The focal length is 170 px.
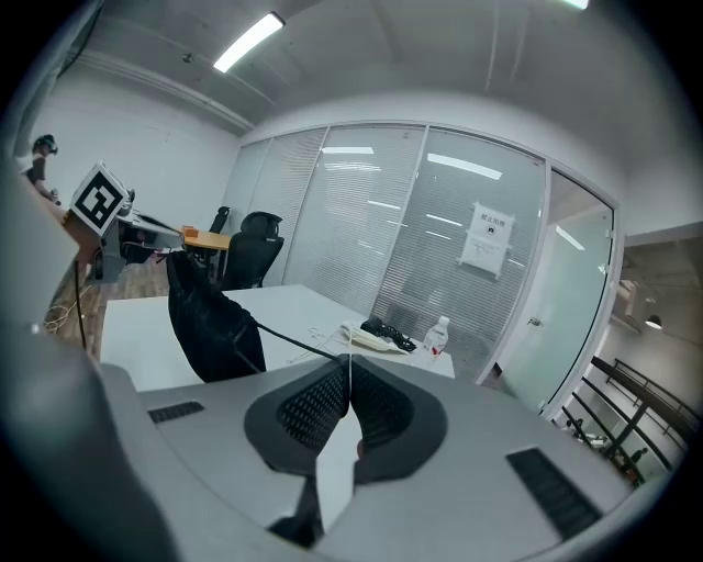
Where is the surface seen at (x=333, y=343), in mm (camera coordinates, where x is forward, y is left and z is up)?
(583, 68, -243)

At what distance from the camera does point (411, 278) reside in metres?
1.28

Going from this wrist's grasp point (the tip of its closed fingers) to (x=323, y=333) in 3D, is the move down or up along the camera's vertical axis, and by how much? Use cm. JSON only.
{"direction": "down", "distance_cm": 16.7}

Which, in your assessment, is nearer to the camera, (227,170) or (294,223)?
(294,223)

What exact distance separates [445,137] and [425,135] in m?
0.18

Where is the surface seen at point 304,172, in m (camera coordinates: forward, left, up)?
(1.693, 0.544, 1.206)

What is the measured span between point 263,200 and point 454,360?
9.357ft

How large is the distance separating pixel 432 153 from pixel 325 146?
1147 mm

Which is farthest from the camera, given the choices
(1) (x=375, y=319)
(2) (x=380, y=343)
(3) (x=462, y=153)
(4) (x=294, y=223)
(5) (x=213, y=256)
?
(5) (x=213, y=256)

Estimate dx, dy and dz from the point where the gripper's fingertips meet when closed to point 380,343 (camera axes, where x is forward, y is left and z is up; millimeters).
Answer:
(500, -117, -200)

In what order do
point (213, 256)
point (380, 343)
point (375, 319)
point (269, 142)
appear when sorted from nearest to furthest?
point (380, 343)
point (375, 319)
point (269, 142)
point (213, 256)

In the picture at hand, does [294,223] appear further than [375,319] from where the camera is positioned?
Yes

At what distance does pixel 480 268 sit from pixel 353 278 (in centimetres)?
105.0

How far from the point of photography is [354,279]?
58.63 inches

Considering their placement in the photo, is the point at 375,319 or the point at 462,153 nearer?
the point at 375,319

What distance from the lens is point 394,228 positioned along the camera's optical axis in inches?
51.79

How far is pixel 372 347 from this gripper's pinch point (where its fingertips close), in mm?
551

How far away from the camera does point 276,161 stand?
1909 millimetres

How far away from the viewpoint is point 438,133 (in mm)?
1095

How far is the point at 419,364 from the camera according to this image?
509mm

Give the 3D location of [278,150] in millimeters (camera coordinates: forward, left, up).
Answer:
(1899, 1039, 1788)

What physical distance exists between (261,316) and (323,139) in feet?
6.53

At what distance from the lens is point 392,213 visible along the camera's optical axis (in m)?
1.32

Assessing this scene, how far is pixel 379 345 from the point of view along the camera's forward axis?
0.60 meters

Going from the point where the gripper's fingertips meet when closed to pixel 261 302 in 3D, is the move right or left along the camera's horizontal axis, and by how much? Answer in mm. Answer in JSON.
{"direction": "left", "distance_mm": 399}

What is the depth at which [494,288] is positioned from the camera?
1.03 metres

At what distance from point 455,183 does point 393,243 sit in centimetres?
70.5
